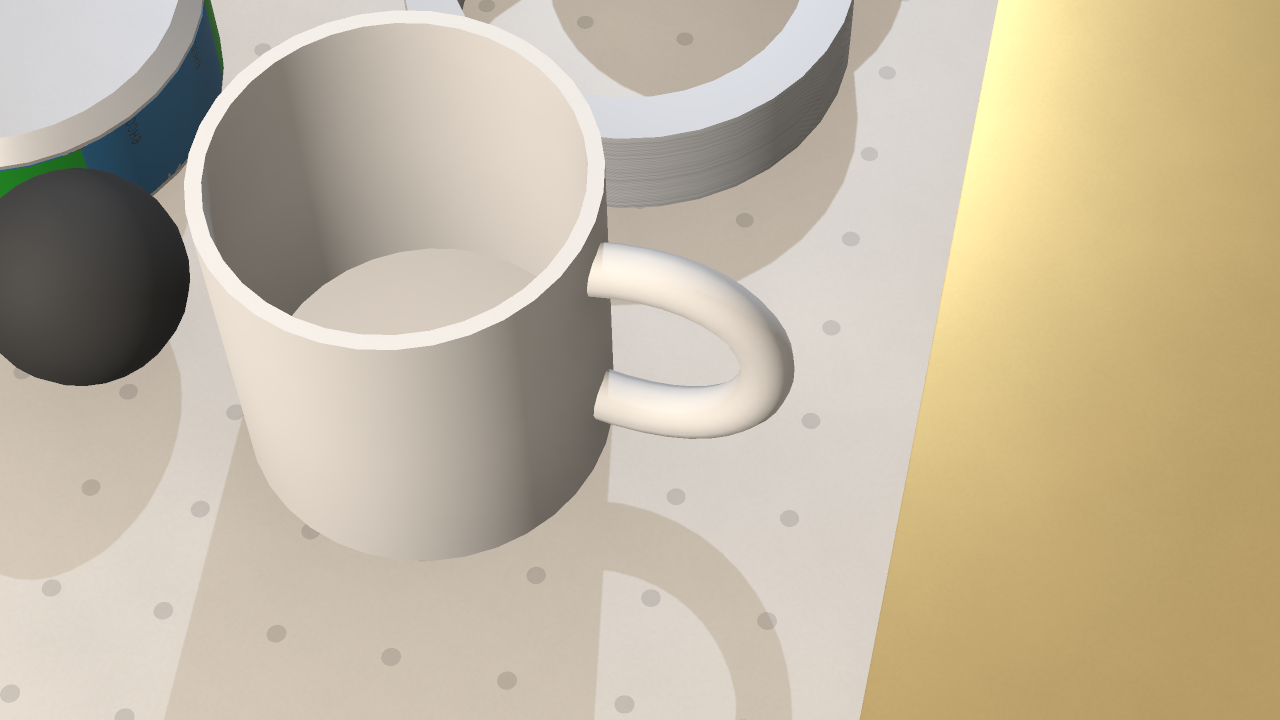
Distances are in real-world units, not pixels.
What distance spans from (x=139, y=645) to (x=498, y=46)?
13.2 cm

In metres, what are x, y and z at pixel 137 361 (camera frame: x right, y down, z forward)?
(-0.098, 0.000, 0.479)

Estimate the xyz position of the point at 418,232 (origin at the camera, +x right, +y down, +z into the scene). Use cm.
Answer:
(-4.5, -2.6, 50.3)

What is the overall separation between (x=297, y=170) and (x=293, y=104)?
1.9cm

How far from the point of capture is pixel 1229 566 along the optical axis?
471mm

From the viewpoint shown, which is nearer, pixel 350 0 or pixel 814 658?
pixel 814 658

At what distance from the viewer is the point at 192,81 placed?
0.51m

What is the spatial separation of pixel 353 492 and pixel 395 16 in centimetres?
8.8

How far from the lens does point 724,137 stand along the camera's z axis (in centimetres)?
50.4

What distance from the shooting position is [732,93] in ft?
1.65

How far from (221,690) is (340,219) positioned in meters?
0.10

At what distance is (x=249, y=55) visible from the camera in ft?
1.77

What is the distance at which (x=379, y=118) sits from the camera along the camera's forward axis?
0.47 meters

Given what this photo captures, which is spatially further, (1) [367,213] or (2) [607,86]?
(2) [607,86]

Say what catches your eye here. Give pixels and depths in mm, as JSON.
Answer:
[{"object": "mug", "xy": [428, 232], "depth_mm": 503}]

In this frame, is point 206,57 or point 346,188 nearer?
point 346,188

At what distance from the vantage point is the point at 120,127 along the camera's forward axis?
0.49 metres

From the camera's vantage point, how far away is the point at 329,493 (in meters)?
0.46
